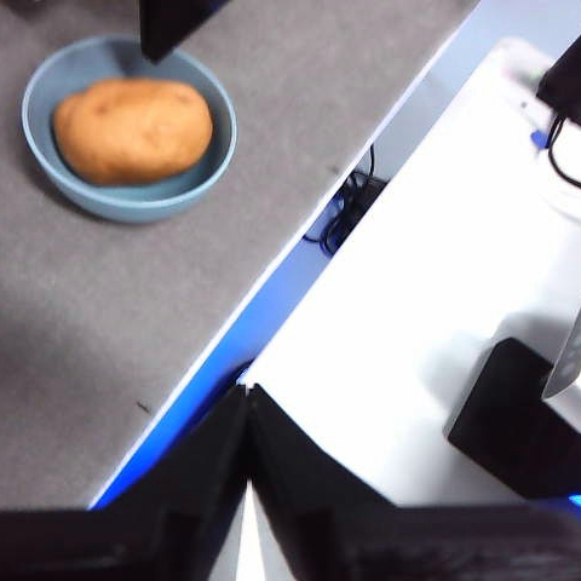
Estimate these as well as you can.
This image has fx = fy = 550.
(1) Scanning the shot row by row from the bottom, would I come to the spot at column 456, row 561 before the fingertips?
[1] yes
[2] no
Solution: [1]
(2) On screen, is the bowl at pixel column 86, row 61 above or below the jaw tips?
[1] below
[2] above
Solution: [2]
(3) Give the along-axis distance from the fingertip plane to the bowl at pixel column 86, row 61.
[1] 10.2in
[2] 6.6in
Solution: [1]
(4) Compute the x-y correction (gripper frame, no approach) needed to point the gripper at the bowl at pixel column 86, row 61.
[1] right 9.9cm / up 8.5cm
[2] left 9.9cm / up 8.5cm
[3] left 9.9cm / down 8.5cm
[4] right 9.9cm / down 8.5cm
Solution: [2]
